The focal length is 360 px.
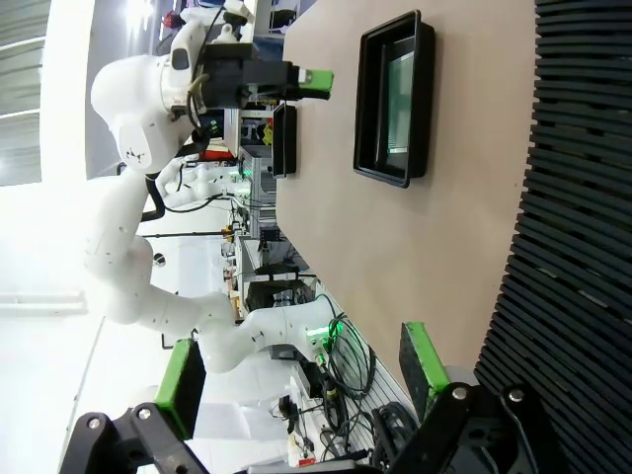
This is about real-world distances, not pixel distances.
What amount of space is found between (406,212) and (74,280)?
476.5 cm

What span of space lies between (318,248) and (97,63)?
14.531ft

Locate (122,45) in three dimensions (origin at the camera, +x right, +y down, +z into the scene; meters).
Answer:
(-2.965, -3.012, 4.280)

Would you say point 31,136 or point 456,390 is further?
point 31,136

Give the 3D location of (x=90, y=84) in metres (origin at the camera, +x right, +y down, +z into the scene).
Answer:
(-2.683, -1.882, 3.320)

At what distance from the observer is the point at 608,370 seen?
0.154 metres

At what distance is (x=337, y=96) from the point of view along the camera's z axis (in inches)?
23.06

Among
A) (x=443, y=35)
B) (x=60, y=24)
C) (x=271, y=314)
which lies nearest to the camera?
(x=443, y=35)

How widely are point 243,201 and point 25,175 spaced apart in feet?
10.108

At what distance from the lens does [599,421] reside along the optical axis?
0.151 m

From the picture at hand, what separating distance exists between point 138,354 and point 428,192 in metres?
3.920

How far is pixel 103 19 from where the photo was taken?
3.219 m

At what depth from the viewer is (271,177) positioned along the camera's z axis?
8.625 ft

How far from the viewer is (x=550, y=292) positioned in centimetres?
20.1

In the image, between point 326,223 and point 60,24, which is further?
point 60,24

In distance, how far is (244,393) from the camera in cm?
329.4

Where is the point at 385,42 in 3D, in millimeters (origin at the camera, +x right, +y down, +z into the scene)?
(87, -259, 406)

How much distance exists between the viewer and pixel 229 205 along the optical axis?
309.0 centimetres

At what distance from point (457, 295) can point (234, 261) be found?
2532 mm

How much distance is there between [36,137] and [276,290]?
3385 millimetres

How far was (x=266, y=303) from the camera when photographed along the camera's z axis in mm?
2912

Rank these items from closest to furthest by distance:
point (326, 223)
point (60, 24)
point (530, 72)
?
point (530, 72) → point (326, 223) → point (60, 24)

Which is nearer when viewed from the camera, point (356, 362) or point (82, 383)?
point (356, 362)
